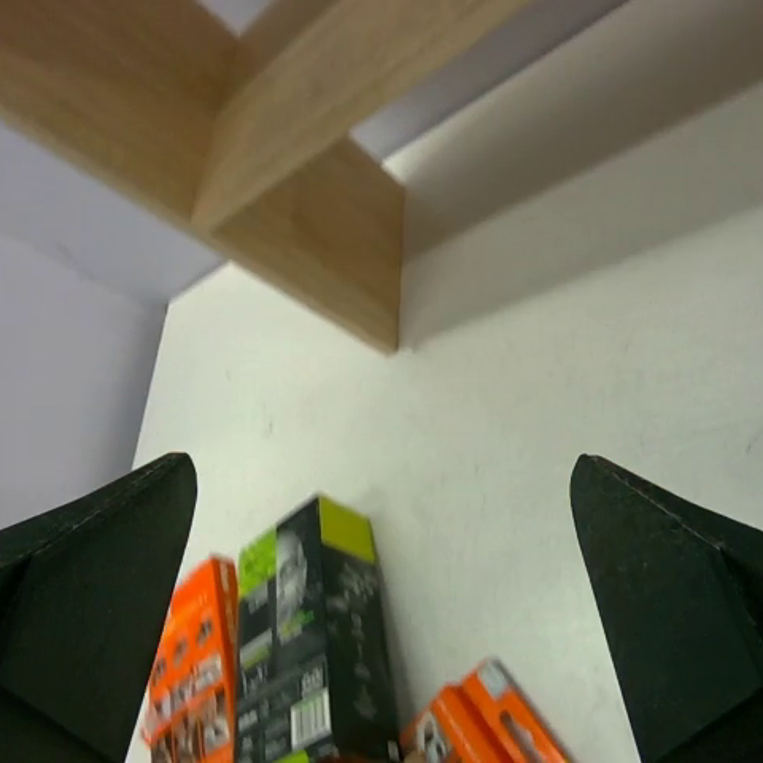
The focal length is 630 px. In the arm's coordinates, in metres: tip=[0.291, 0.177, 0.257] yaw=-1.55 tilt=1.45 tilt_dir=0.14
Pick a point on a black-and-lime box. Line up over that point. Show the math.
Black-and-lime box: pixel (317, 700)
Going straight down, the gripper lands at: (732, 608)
Offset right in the picture ~ -0.214 m
Offset up in the picture ~ -0.035 m
Picture right, in the arm's axes = (cos(yaw), sin(yaw)) = (cos(-1.55), sin(-1.55)) = (0.021, -1.000)
Picture up, in the arm's axes = (-sin(yaw), cos(yaw)) = (1.000, 0.021)
Move = offset right * picture right + offset up * picture up = -0.214 * (0.021, -1.000) + (-0.035) * (1.000, 0.021) = (-0.039, 0.213) m
Target = tip + move = (0.291, 0.177) + (-0.039, 0.213) = (0.252, 0.390) m
Distance to move = sqrt((-0.039)**2 + 0.213**2) = 0.217 m
Lined up to begin with (within 0.02 m)? 0.217 >= 0.02, so no
